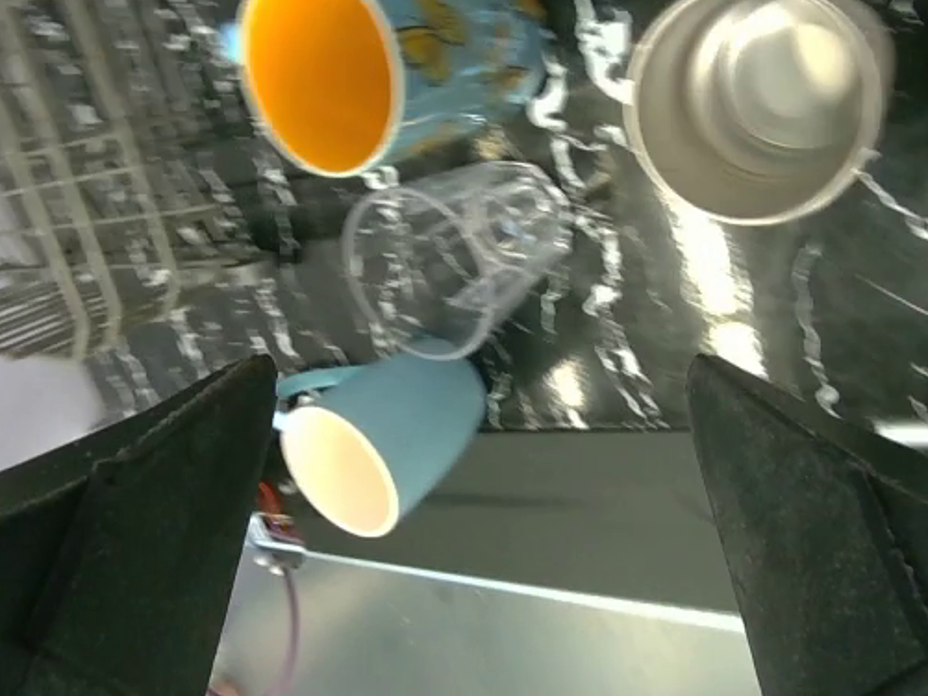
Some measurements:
Query: Give the horizontal offset in the image from the fingertips to the metal cup located at 758,97.
Result: Right: 11 centimeters.
Query: Does the TCP fall short of the metal cup located at 758,97 after 10 centimeters along its heading? Yes or no?
Result: Yes.
Query: How much do the fingers need to go left or right to get in line with the teal mug located at 369,58?
Result: Left: 5 centimeters.
Query: What is the remaining forward travel for the fingers to reach the teal mug located at 369,58?
Result: 21 centimeters.
